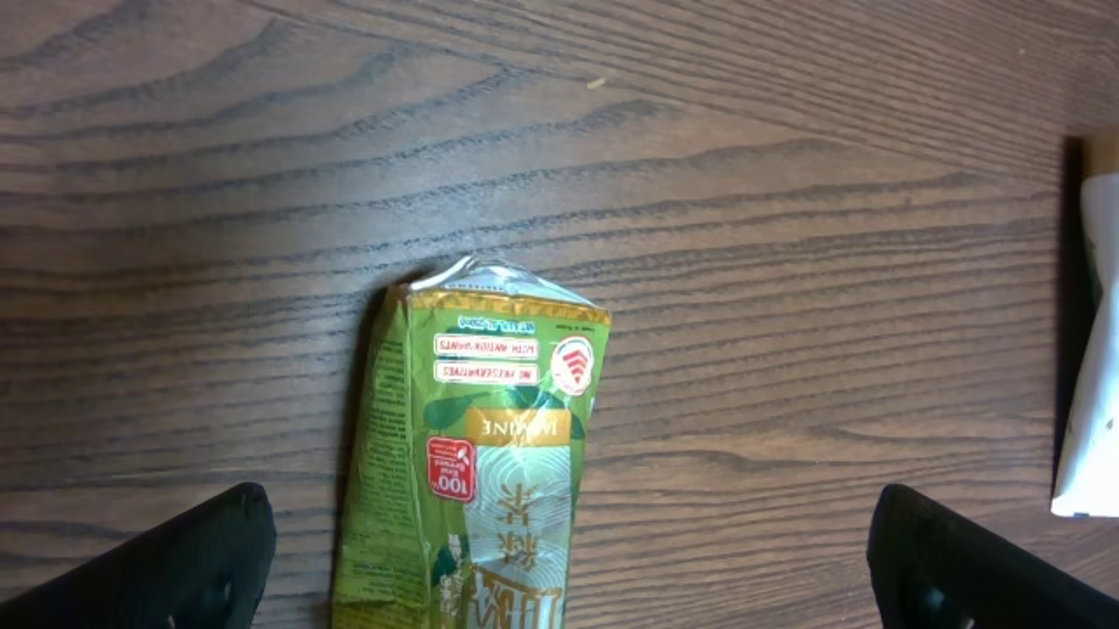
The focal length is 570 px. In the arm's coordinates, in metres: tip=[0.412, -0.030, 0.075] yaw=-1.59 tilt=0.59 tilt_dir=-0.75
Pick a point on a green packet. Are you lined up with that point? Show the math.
Green packet: at (486, 350)
Spot straight below the gripper: (488, 458)
Gap right in the image ~ 0.000 m
Gap up in the image ~ 0.025 m
Image right, in the arm's axes = (cos(yaw), sin(yaw)) = (cos(-1.59), sin(-1.59)) = (-0.019, -1.000)
Image up, in the arm's axes = (-sin(yaw), cos(yaw)) = (1.000, -0.019)
Move = gap right * image right + gap up * image up = 0.000 * (-0.019, -1.000) + 0.025 * (1.000, -0.019) = (0.025, 0.000) m
Goal = tip + move = (0.412, -0.030) + (0.025, 0.000) = (0.437, -0.030) m
Distance to move = sqrt(0.025**2 + 0.000**2) = 0.025 m
Lined up (within 0.02 m)? 0.025 >= 0.02, so no
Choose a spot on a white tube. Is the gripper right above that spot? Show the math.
White tube: at (1086, 491)
Spot straight below the gripper: (488, 458)
Gap right in the image ~ 0.384 m
Gap up in the image ~ -0.074 m
Image right, in the arm's axes = (cos(yaw), sin(yaw)) = (cos(-1.59), sin(-1.59)) = (-0.019, -1.000)
Image up, in the arm's axes = (-sin(yaw), cos(yaw)) = (1.000, -0.019)
Move = gap right * image right + gap up * image up = 0.384 * (-0.019, -1.000) + (-0.074) * (1.000, -0.019) = (-0.081, -0.383) m
Goal = tip + move = (0.412, -0.030) + (-0.081, -0.383) = (0.331, -0.413) m
Distance to move = sqrt((-0.081)**2 + (-0.383)**2) = 0.391 m
Lined up (within 0.02 m)? 0.391 >= 0.02, so no
